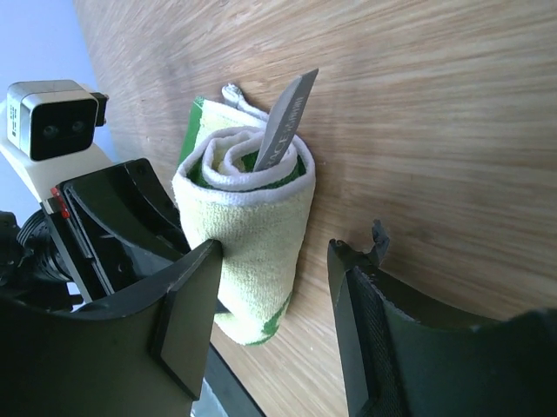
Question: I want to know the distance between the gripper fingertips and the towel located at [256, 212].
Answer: 2.5 cm.

